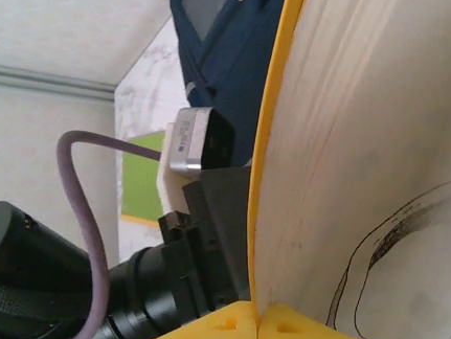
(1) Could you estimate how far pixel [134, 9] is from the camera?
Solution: 67.8 centimeters.
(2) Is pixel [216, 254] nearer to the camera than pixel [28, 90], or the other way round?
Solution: Pixel [216, 254].
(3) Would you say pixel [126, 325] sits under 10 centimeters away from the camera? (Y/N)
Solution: N.
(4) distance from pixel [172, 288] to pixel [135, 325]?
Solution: 2.8 centimeters.
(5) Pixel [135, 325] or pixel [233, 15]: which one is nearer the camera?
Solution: Pixel [135, 325].
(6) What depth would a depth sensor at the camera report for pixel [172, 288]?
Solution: 18.3 centimeters.
